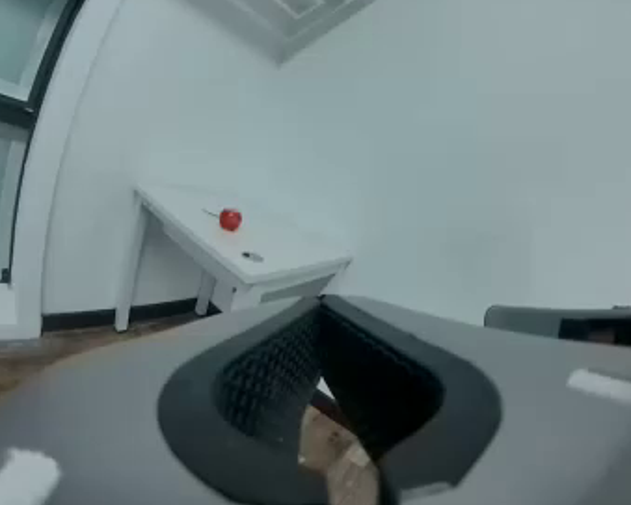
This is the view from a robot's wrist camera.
From the viewpoint of this photo, the spot at pixel column 505, row 239 is 892mm away.
Relative to the camera, the spot at pixel column 88, row 166 sits at a depth of 882mm.
The estimated depth of the spot at pixel column 75, row 68 from the camera is 646mm.
Measured from the camera, the apple at column 229, row 220 is 949mm away.
Measured from the camera, the spot at pixel column 458, row 2 is 805mm away.
Seen from the camera, the spot at pixel column 103, row 230 lies at a depth of 1040mm.
By my estimate, the spot at pixel column 315, row 366 is 117mm from the camera.
The vector from the spot at pixel column 315, row 366 to the apple at column 229, row 220 has a length of 895mm.
